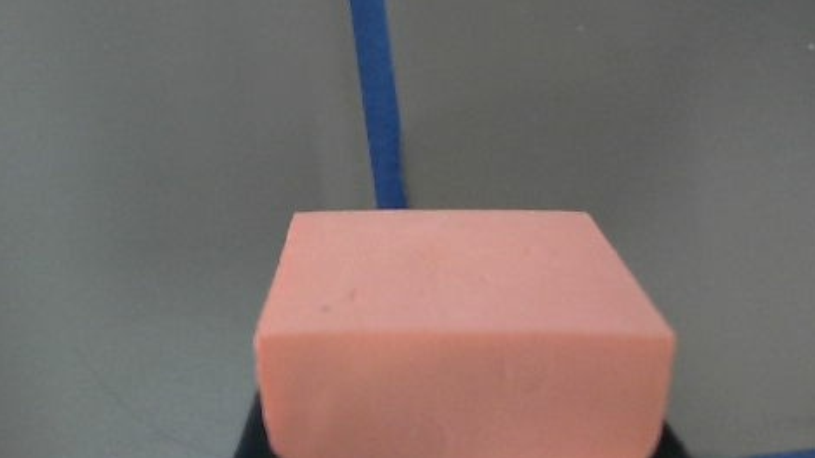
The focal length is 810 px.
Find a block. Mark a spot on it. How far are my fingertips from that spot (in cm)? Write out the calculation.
Where the fingertips would meet: pixel (444, 414), depth ≈ 16.0 cm
Block: pixel (463, 365), depth ≈ 11.5 cm
Ahead = object depth - fingertip depth = 11.5 - 16.0 = -4.5 cm
Right of the fingertips ≈ -0.1 cm
Down from the fingertips ≈ -2.3 cm
Straight-line distance = sqrt(ahead^2 + right^2 + down^2) = sqrt((-4.5)^2 + (-0.1)^2 + (-2.3)^2) = 5.1 cm
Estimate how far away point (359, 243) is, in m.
0.148
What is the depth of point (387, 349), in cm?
11.4
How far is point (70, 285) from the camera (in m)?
0.241
